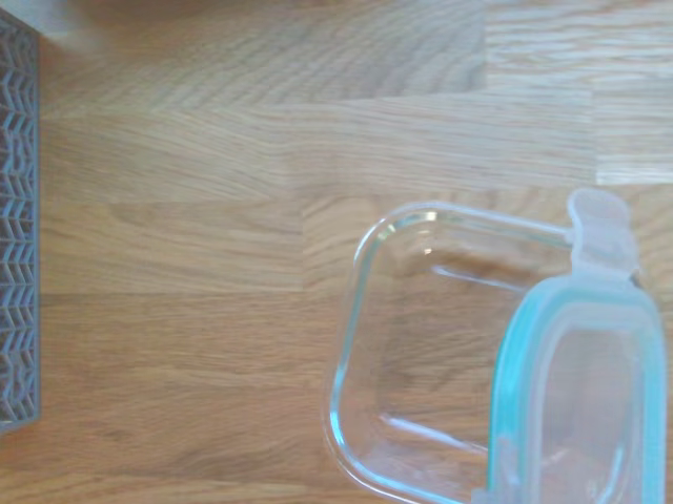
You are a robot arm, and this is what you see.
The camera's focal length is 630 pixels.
Input: Looking at this photo, what's the depth of the lid seen at 584,389? [m] Digits only.
Output: 0.305
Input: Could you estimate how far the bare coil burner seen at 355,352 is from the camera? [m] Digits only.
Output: Not in this picture
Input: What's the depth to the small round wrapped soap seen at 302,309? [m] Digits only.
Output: No small round wrapped soap visible
